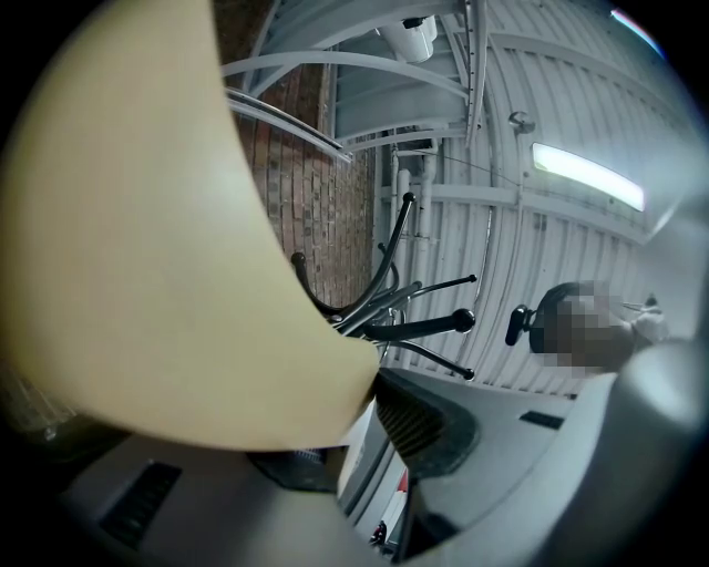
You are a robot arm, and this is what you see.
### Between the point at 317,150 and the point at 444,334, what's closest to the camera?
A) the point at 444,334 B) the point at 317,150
B

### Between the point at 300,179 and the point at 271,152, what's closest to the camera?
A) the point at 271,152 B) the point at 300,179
A

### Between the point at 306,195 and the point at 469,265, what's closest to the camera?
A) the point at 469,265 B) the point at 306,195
B

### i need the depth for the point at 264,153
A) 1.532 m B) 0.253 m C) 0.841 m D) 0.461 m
D

